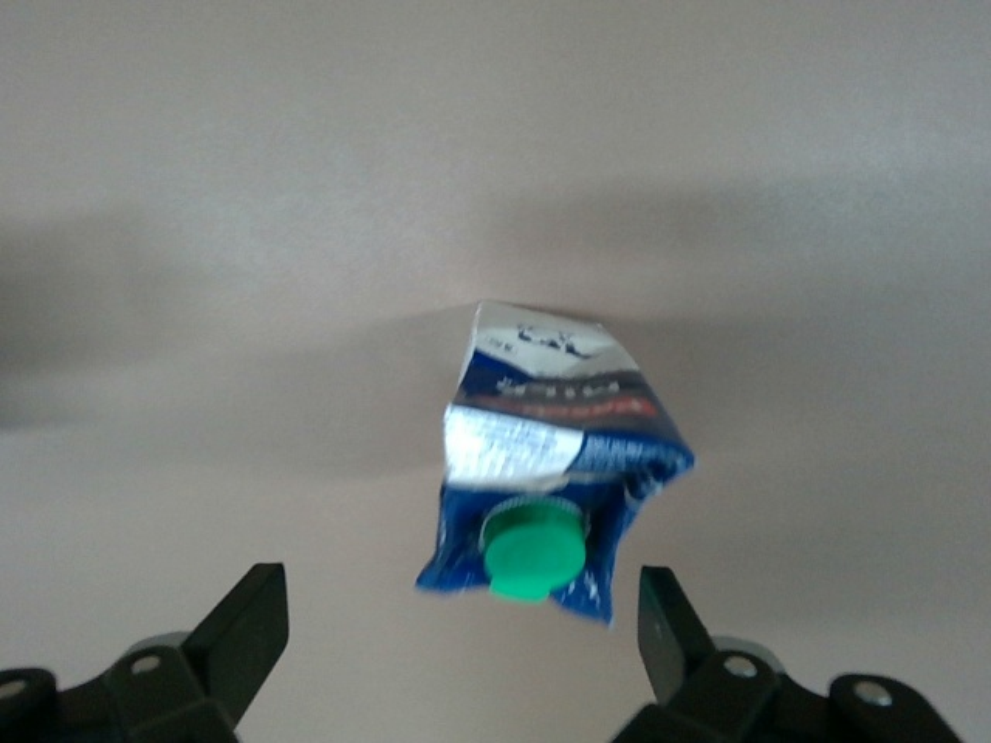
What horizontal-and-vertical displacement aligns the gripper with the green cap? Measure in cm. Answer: Move 1.9 cm right and 1.9 cm up to align with the green cap.
